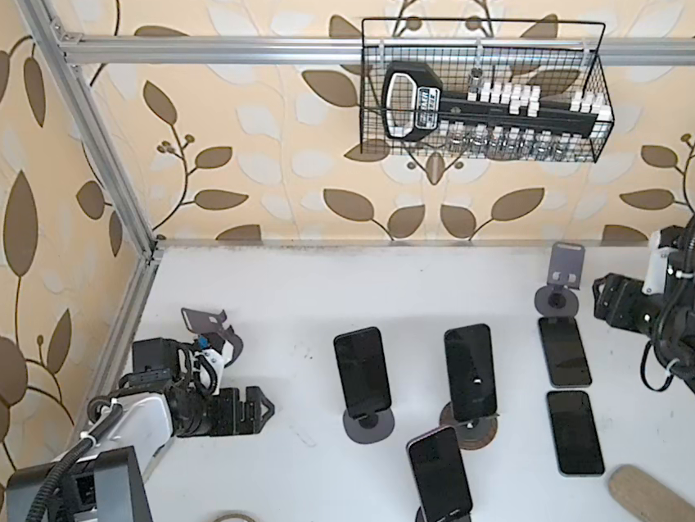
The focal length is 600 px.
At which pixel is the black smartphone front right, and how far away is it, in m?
(566, 354), 1.058 m
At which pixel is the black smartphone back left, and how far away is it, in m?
(367, 374), 0.911 m
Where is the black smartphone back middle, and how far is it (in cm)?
(467, 347), 88.0 cm
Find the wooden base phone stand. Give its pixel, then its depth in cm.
(476, 434), 96.4 cm
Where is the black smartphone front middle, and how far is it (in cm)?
(439, 470), 78.9 cm
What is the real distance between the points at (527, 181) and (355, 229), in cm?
35.4
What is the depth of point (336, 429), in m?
0.970
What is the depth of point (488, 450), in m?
0.953
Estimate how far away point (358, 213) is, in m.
1.211
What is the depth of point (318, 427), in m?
0.970
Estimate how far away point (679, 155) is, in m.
1.096
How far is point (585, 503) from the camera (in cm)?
90.1
